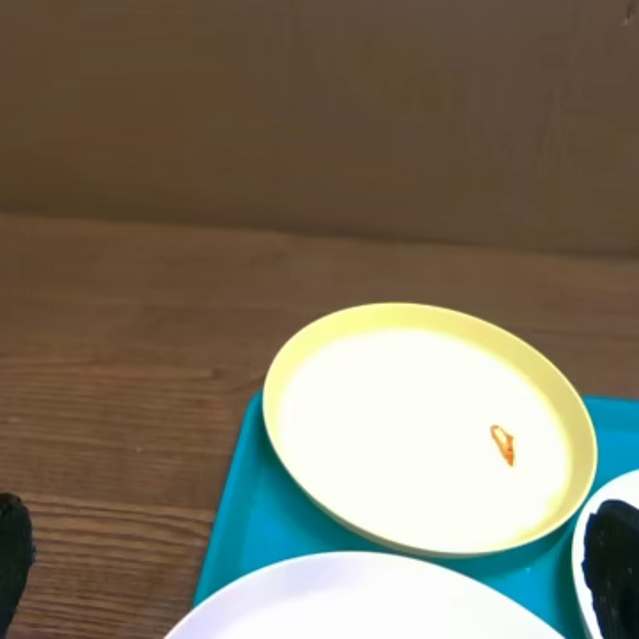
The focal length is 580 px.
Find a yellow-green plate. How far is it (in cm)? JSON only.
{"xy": [428, 426], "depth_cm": 34.6}
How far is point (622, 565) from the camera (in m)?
0.086
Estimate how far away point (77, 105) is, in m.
0.557
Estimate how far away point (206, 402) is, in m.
0.367
